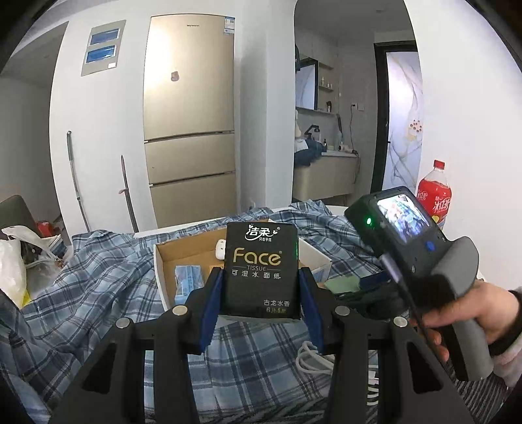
The true width of the black tissue pack is 4.3 cm.
The cardboard box at 196,249 has a depth from the camera of 36.0 cm.
In the real scene, the cardboard box at 196,249 and the beige fridge at 189,56 are separated by 107.5 cm, point to point.
The black tissue pack at 261,252 and the plaid cloth at 247,377 sit about 14.8 cm from each other.
